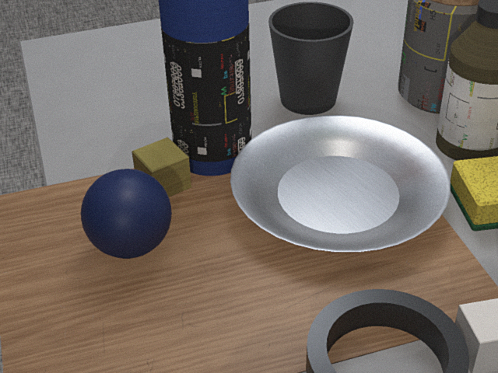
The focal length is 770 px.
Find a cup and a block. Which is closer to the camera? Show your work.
Cup: pixel (310, 60), depth ≈ 68.5 cm
Block: pixel (164, 165), depth ≈ 61.8 cm
Depths: 61.8 < 68.5
Answer: block
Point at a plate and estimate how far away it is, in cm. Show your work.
Position in the image: (340, 183)
Endpoints: (231, 183), (450, 183)
Apparent size = 450 − 231 = 219 px
Physical size ≈ 17.4 cm
Distance = focal length × physical size / apparent size = 770 × 17.4 / 219 = 61.2 cm
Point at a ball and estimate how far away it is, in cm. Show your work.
Position in the image: (126, 213)
Endpoints: (81, 213), (171, 213)
Apparent size = 171 − 81 = 90 px
Physical size ≈ 6.5 cm
Distance = focal length × physical size / apparent size = 770 × 6.5 / 90 = 55.6 cm
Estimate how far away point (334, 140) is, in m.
0.68
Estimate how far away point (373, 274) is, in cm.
56.7
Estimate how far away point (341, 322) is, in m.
0.51
